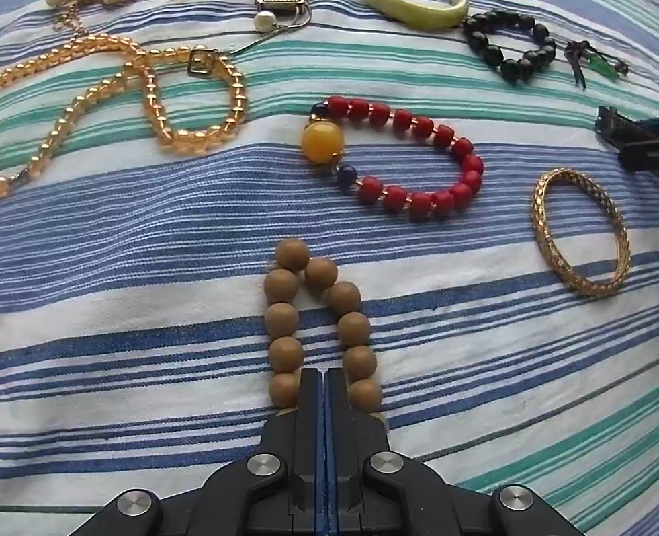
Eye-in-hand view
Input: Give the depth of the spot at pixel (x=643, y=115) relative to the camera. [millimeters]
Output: 232 mm.
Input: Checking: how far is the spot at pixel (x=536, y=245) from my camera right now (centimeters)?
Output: 16.9 cm.
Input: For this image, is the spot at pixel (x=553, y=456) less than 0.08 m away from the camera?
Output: No.
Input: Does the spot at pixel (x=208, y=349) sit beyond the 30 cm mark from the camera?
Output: No.
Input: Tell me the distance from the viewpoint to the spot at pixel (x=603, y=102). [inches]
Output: 8.8 in.
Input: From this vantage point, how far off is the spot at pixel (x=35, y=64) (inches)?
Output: 6.0 in.
